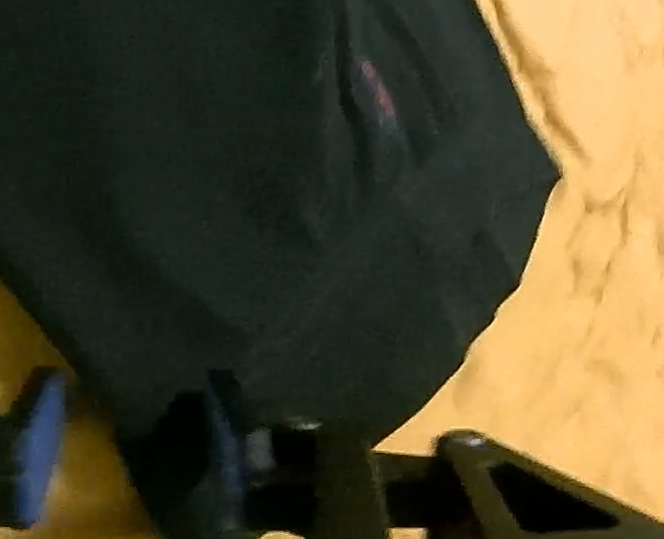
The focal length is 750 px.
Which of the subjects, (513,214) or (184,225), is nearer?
(184,225)

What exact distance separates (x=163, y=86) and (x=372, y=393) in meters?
0.115

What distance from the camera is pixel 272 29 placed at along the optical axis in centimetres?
22.5

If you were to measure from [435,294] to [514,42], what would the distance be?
0.272 meters

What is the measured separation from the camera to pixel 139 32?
0.195 m

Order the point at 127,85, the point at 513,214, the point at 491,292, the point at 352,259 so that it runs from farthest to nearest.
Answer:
the point at 513,214
the point at 491,292
the point at 352,259
the point at 127,85

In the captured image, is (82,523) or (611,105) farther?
(611,105)

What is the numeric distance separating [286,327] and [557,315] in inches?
9.33

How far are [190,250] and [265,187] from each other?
0.117ft

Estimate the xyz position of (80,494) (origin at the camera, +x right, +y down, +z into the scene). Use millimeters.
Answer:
(-58, 55, 169)

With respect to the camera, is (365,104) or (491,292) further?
(491,292)

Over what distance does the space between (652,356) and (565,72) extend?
0.222 meters

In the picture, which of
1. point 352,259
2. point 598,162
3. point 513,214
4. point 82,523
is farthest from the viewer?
point 598,162

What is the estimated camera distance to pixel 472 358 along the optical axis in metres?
0.308

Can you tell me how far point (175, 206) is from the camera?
193mm

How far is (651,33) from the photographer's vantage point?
33.85 inches

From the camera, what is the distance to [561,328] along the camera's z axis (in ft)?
1.328

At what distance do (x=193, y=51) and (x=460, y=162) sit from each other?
167mm

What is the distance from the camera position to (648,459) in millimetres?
499

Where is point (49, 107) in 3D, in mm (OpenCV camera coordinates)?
(-70, -40, 175)

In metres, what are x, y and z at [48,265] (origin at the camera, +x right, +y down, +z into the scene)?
(-0.067, 0.000, 0.169)

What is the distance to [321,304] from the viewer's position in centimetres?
22.7

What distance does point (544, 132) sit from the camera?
0.485 meters
